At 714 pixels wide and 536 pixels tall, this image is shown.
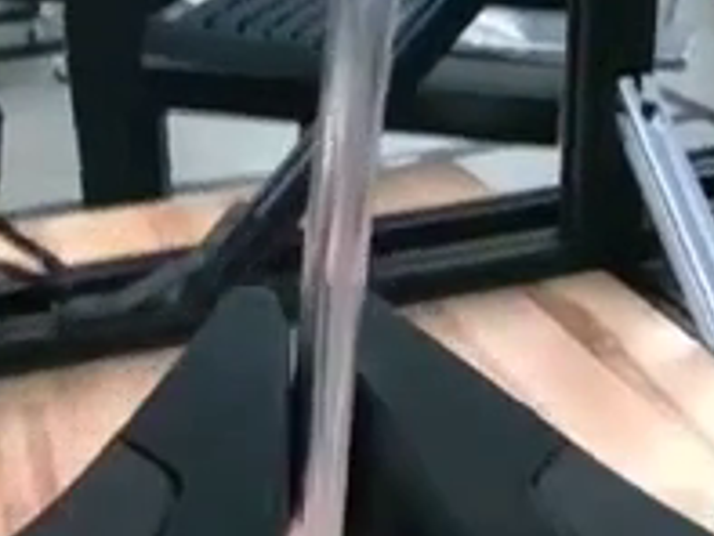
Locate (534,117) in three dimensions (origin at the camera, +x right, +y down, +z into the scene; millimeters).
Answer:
(110, -98, 763)

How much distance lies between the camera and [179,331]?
578mm

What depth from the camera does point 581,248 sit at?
651 millimetres

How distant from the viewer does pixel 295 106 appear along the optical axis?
79.3 centimetres

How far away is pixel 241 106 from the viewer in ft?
2.708

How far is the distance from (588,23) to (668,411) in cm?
19.9

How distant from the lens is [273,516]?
6.8 cm

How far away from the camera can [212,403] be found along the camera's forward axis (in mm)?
81

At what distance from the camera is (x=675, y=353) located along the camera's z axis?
582 mm

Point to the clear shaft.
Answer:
[324, 201]

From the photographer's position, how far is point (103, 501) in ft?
0.220

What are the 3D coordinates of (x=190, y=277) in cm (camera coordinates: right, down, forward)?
(-8.5, 0.4, 58.3)
